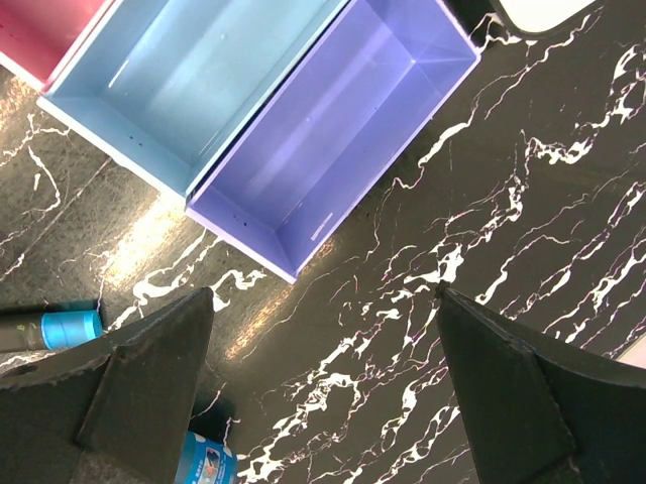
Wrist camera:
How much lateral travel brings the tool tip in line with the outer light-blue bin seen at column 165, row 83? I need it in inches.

Left by 3.9 inches

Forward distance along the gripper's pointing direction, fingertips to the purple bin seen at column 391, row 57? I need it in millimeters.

190 millimeters

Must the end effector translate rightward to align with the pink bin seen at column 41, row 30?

No

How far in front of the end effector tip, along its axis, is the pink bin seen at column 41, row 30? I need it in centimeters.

15.6 centimeters

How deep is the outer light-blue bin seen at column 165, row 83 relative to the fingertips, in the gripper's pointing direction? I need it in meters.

0.154 meters

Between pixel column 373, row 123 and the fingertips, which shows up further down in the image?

The fingertips

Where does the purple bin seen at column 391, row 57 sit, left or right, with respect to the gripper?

Right

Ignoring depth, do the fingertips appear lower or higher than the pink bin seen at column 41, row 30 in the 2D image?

Lower

